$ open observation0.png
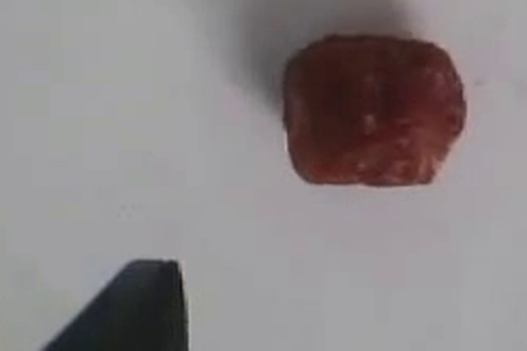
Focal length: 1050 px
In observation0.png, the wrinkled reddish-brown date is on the right.
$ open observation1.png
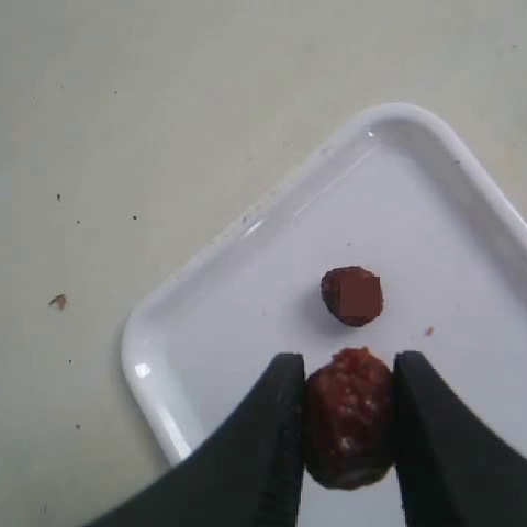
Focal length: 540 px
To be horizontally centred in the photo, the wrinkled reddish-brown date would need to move left.
